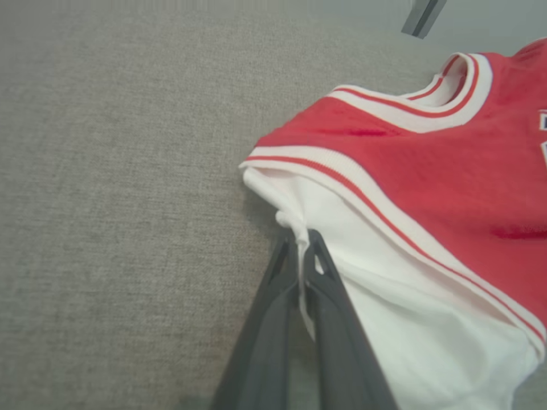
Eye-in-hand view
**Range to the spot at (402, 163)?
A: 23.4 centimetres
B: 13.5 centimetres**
B

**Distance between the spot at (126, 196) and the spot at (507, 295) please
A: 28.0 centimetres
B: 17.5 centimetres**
B

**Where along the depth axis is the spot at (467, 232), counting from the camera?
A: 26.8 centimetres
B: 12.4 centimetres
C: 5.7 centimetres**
B

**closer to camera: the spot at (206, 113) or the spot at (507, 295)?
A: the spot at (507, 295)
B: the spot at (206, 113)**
A

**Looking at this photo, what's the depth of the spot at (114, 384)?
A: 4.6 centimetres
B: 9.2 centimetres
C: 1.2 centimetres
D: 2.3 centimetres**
B

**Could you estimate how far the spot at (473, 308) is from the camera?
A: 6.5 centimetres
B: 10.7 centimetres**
B

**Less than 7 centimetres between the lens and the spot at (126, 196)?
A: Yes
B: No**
B

